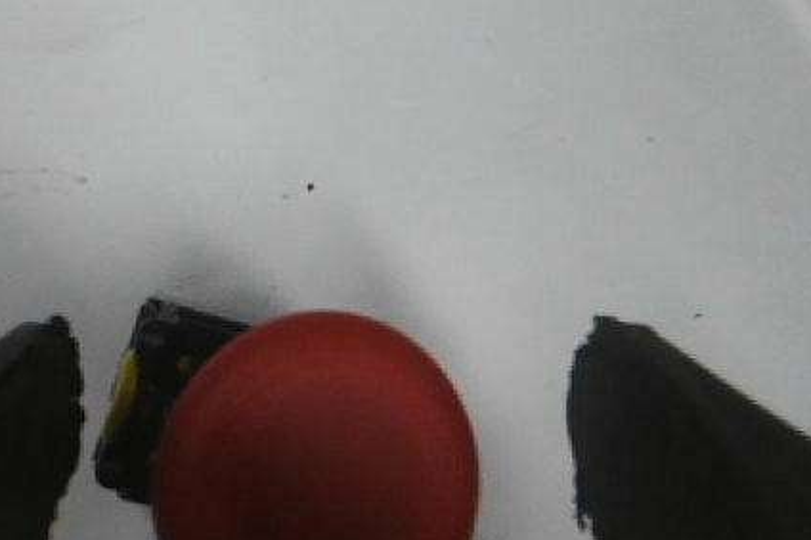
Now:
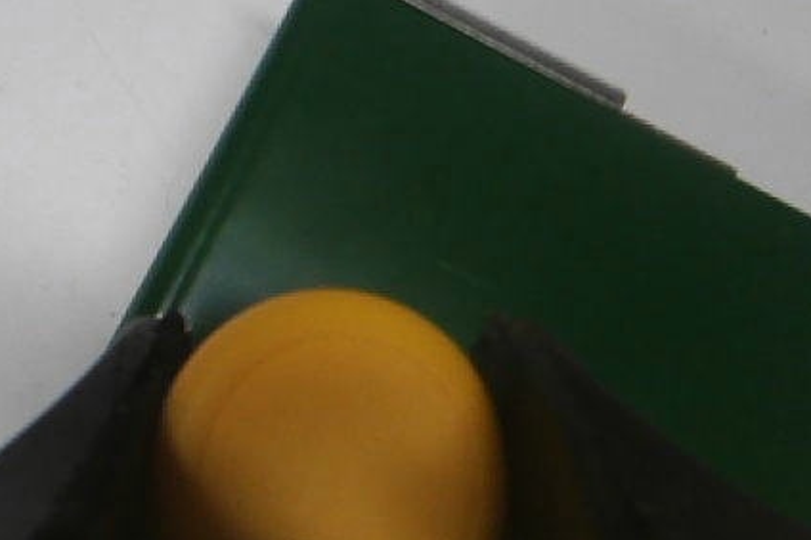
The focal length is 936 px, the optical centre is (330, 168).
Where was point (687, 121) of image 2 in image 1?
out of view
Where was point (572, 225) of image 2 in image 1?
out of view
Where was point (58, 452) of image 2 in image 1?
on the gripper
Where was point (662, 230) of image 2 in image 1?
out of view
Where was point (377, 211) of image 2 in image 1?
out of view
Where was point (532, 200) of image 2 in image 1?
out of view
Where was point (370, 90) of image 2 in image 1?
out of view
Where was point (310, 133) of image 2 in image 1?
out of view
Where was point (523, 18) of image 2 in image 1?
out of view
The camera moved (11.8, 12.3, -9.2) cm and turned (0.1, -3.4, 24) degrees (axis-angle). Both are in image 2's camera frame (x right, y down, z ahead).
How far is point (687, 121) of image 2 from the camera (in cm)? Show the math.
In image 1: out of view, so can't triangulate
Estimated depth ≈ 30.0 cm
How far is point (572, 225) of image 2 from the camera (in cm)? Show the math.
In image 1: out of view, so can't triangulate
Estimated depth ≈ 21.1 cm
